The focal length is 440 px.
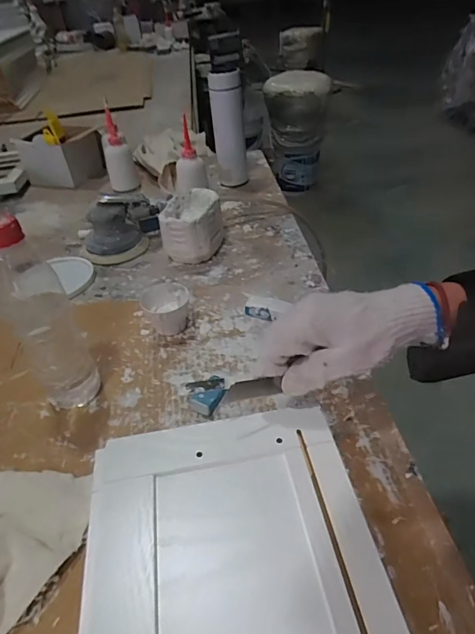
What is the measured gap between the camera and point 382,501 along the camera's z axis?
386 millimetres

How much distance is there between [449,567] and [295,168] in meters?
2.67

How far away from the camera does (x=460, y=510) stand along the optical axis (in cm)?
123.3

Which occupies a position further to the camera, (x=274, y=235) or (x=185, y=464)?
(x=274, y=235)

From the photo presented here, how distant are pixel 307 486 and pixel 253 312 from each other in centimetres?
31.1

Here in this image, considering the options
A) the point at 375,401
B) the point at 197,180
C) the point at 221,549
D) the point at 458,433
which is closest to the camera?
the point at 221,549

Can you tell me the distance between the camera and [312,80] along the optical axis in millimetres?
2466

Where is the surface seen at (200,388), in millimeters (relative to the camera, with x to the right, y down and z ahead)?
(-41, 79, 485)

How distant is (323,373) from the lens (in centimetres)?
32.8

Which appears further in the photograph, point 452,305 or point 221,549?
point 452,305

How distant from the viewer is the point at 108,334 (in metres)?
0.59

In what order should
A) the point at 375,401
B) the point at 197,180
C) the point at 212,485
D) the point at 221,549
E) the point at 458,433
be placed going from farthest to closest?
the point at 458,433
the point at 197,180
the point at 375,401
the point at 212,485
the point at 221,549

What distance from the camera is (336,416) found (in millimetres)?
464

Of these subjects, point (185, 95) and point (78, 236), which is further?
point (185, 95)

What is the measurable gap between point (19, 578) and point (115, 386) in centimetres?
21.3

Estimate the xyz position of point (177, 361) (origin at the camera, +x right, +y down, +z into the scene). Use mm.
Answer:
(-74, 55, 543)

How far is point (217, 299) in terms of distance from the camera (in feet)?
2.08

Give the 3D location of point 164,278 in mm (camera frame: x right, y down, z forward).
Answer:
(-116, -62, 698)

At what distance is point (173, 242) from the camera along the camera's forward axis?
0.70 m

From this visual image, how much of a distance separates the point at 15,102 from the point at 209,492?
1749 mm

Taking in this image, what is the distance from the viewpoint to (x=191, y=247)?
27.28 inches

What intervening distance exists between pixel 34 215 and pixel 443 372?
2.770 feet

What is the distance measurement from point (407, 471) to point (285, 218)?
20.85 inches
